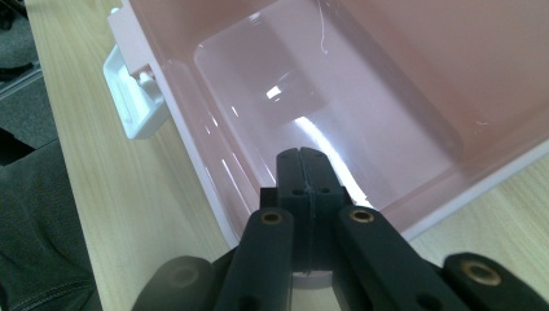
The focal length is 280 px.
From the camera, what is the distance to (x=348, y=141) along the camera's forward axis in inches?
8.37

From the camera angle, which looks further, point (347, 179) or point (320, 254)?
point (347, 179)

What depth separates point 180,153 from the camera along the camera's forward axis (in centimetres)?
23.1

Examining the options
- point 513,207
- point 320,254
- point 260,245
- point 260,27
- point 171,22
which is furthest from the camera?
point 260,27

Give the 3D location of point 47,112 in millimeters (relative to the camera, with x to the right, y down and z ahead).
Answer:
(-873, -165, 1074)

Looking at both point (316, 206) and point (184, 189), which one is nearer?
point (316, 206)

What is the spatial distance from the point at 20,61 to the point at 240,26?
4.622 ft

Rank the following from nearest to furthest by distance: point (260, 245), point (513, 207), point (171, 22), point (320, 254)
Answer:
point (260, 245)
point (320, 254)
point (513, 207)
point (171, 22)

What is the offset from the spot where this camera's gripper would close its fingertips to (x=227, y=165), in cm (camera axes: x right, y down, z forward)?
(-4.5, 0.1, 10.7)

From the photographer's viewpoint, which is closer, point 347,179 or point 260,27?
point 347,179

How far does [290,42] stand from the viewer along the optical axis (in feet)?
0.806

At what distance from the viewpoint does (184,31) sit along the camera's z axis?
0.238 metres

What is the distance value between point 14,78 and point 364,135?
1484 mm

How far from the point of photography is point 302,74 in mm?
235

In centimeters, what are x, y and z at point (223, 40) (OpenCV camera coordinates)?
(-4.6, -10.4, 25.5)

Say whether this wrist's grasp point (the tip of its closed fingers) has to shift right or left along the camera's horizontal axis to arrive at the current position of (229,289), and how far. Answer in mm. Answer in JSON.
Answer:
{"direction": "left", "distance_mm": 17}

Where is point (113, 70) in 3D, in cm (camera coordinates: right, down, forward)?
(-7.5, -4.0, 13.1)

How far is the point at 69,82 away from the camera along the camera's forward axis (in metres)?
0.272

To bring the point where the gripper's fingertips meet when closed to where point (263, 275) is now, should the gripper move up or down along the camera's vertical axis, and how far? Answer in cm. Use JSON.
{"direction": "down", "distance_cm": 1.6}

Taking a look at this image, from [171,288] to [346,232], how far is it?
4.0 cm

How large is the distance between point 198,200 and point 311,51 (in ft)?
0.507

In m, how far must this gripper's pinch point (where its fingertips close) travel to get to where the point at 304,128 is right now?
0.112

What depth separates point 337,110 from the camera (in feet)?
0.726

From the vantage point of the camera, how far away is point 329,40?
0.791ft

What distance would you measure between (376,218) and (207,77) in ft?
0.691

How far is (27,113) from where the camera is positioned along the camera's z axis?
108.7 cm

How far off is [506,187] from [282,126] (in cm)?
16.1
